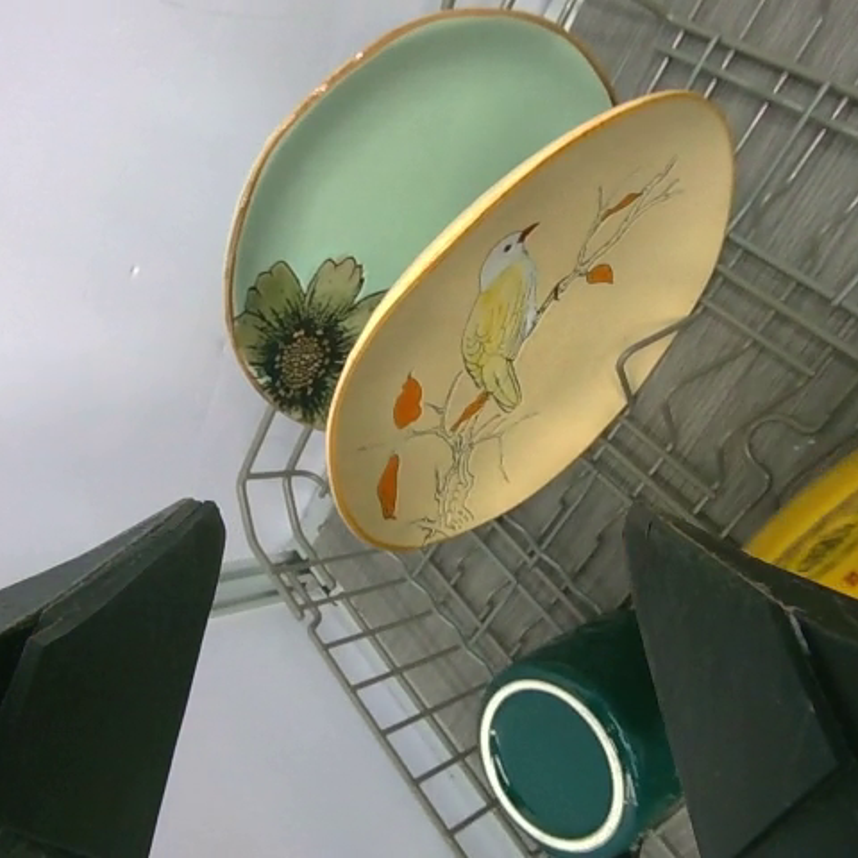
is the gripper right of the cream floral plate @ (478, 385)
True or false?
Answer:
False
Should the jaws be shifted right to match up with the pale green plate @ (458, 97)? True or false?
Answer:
True
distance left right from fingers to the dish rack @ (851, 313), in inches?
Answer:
6.9 inches right
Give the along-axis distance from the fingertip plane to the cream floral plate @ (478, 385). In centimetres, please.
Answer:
11.4 centimetres
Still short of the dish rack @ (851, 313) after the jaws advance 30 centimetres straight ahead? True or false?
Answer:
False
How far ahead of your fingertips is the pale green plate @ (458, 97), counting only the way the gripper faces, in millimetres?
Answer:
184 millimetres
